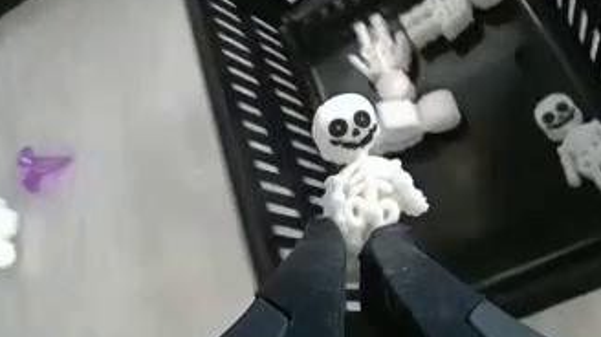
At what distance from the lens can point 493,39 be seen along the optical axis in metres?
0.191

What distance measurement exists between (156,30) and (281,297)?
22.5 centimetres

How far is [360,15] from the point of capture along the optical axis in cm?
21.7

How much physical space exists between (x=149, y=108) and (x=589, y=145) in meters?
0.178

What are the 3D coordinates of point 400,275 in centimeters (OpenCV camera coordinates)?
(1.4, 1.5, 8.3)

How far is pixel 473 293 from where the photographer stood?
3.08 inches

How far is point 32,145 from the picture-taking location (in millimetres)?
292

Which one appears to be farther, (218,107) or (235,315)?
(235,315)

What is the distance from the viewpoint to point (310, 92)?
216mm

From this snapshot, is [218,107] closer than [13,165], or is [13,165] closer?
[218,107]

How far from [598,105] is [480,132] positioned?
3.4 cm

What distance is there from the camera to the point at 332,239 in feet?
0.320

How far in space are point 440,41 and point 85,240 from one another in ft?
0.550

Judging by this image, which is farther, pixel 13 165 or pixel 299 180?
pixel 13 165

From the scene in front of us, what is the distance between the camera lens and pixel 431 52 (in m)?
0.200

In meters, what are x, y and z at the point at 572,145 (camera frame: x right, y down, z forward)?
(0.076, -0.006, 0.165)

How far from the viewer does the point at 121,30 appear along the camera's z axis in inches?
11.30
